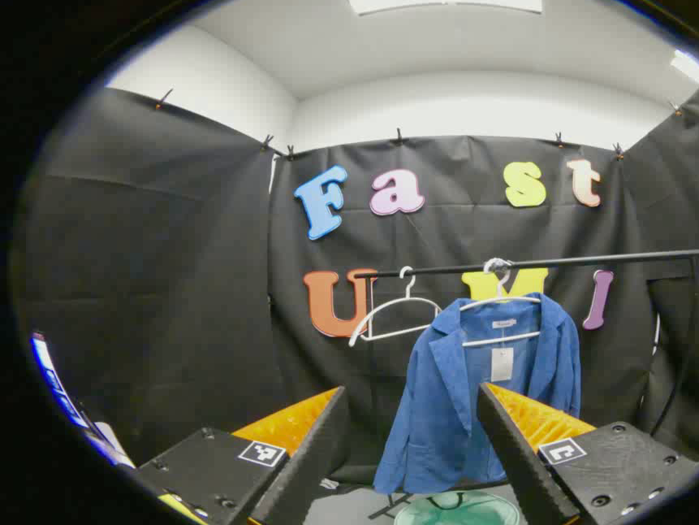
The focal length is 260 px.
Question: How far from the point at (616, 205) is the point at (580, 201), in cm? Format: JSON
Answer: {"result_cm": 18.1}

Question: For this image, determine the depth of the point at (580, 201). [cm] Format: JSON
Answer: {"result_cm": 68.0}

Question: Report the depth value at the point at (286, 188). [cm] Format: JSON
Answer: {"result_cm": 115.7}

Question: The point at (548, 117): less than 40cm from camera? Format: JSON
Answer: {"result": false}

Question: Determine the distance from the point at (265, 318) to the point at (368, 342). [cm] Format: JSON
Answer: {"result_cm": 44.1}

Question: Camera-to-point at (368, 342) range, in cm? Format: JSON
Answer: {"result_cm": 91.4}

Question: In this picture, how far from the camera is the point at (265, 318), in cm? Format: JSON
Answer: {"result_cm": 102.3}

